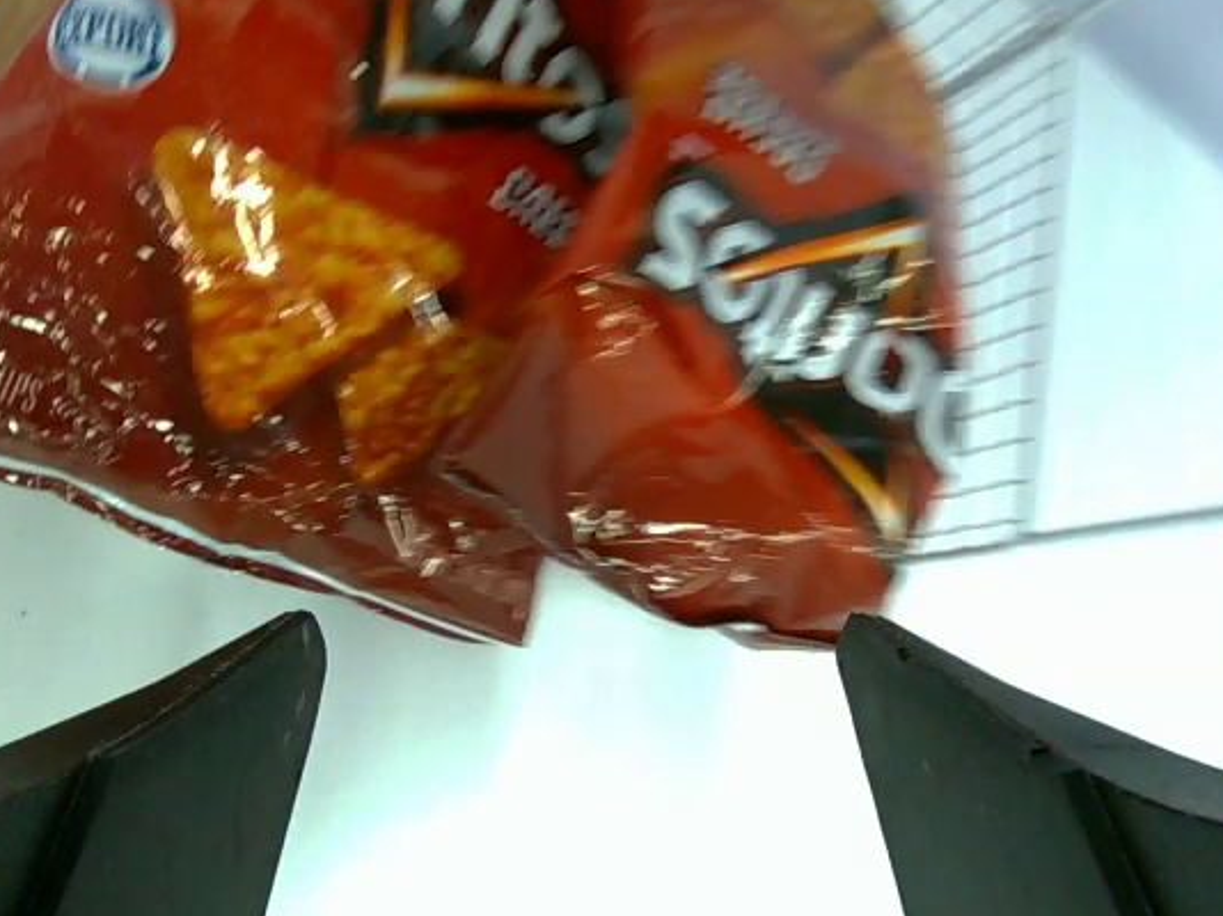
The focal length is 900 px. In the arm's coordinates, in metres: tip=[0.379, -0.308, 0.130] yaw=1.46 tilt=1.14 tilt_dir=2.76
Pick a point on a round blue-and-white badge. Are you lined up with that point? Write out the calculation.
Round blue-and-white badge: pixel (115, 37)
Going straight down, the gripper lands at: (379, 664)
Offset right in the image: about -0.081 m
Offset up in the image: about 0.121 m
Image right, in the arm's axes = (cos(yaw), sin(yaw)) = (cos(1.46), sin(1.46)) = (0.111, 0.994)
Image up, in the arm's axes = (-sin(yaw), cos(yaw)) = (-0.994, 0.111)
Move = offset right * image right + offset up * image up = -0.081 * (0.111, 0.994) + 0.121 * (-0.994, 0.111) = (-0.129, -0.067) m
Target = tip + move = (0.379, -0.308) + (-0.129, -0.067) = (0.250, -0.375) m
Distance to move = sqrt((-0.129)^2 + (-0.067)^2) = 0.145 m
Lined up (within 0.02 m)? 0.145 >= 0.02, so no
